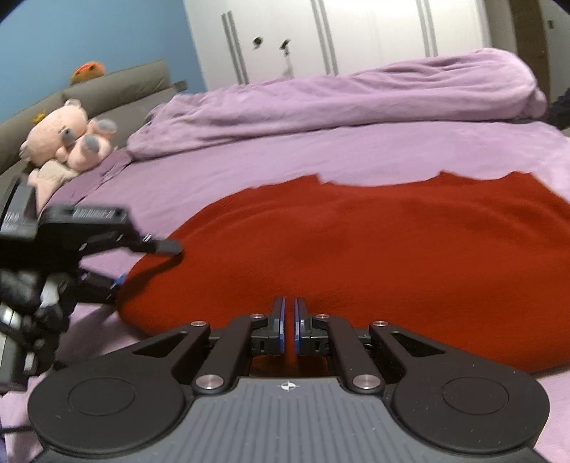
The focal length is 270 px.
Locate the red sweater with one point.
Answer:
[374,249]

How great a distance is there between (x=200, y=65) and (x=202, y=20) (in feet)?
1.56

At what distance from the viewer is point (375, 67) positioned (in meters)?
1.61

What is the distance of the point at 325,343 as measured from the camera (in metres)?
0.09

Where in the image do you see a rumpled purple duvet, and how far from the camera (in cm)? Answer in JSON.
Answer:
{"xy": [356, 97], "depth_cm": 60.9}

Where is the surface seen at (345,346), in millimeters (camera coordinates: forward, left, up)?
(75, -17, -32)

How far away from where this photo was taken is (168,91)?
5.084 feet

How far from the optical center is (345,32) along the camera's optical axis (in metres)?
1.50

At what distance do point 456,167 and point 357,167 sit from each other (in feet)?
0.53

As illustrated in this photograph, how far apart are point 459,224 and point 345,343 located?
19.5 cm

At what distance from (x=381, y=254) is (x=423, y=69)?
81.0cm

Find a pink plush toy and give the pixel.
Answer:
(64, 137)

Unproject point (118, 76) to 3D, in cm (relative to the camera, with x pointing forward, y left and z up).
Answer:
(111.6, 101.7, 98.6)

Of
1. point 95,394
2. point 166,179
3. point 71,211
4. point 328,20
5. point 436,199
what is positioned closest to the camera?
point 95,394

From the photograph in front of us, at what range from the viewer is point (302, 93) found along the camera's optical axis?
77.0 centimetres

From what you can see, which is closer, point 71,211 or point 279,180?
point 71,211

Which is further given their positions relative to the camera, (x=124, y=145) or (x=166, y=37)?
(x=166, y=37)

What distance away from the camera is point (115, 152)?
997 mm

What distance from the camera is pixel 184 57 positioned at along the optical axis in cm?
183.2

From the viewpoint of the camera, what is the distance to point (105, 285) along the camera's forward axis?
222mm
